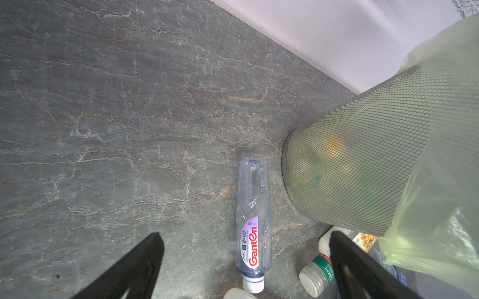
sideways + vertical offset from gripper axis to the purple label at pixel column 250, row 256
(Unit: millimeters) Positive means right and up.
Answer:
[13, -146]
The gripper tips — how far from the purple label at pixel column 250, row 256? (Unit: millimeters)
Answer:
170
